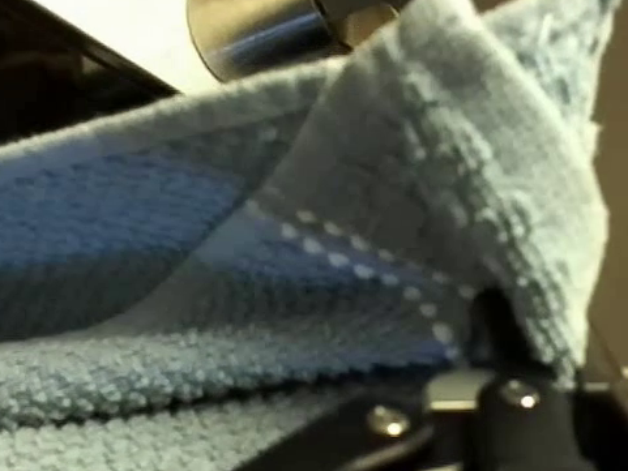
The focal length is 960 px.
- camera range to the point at (552, 189) (centimeters): 14
- which nearer the point at (197, 55) vs the point at (218, 305): point at (218, 305)
- measured distance the point at (218, 305) to the point at (552, 189) (centimeters): 6
- the point at (330, 459) depth (centimeters): 11
- the point at (282, 324) z-depth (centimeters): 16
